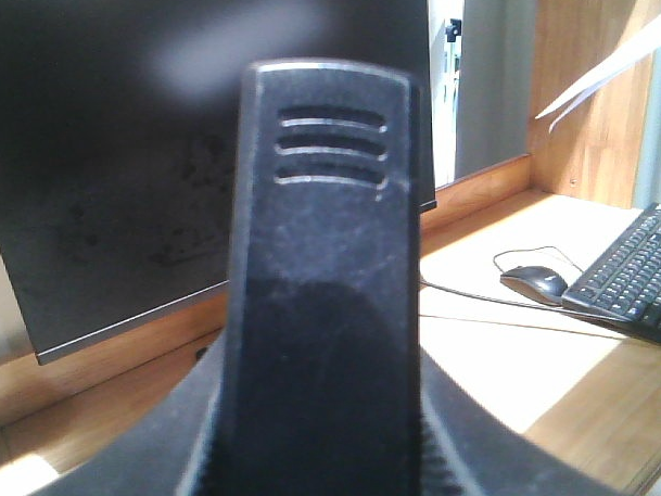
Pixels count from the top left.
Please report the distance between the lens and the spot at pixel (185, 126).
approx. 51.8 centimeters

Is the spot at pixel (498, 248) farther from the camera than the spot at pixel (544, 374), or is it the other way around?
the spot at pixel (498, 248)

Would you say the spot at pixel (17, 270) is behind the spot at pixel (187, 378), depth-wise, from the camera's view? (yes/no)
yes

What's the distance from my viewpoint to the spot at pixel (375, 217)?
approx. 8.5 centimeters

quick q: the spot at pixel (375, 16) under 31 centimeters from the cam? (yes/no)
no

Could you tell me how far apart the spot at pixel (544, 374) and the spot at pixel (375, 16) really are?
approx. 45.5 centimeters

